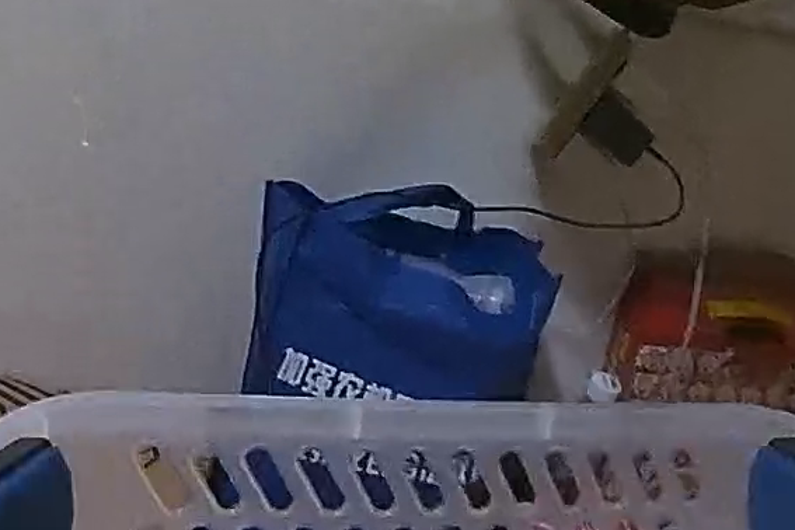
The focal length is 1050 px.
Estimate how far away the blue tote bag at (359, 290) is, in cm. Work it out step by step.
True size ≈ 26.7 cm
Edge pixels: (253, 288), (556, 295)
Size in pixels = √((556 − 253)² + (295 − 288)²) = 303 px
Distance = focal length × true size / size in pixels = 1050 × 26.7 / 303 = 92.5 cm
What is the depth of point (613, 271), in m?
1.043
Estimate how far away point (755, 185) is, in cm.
104.3
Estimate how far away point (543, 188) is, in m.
1.008
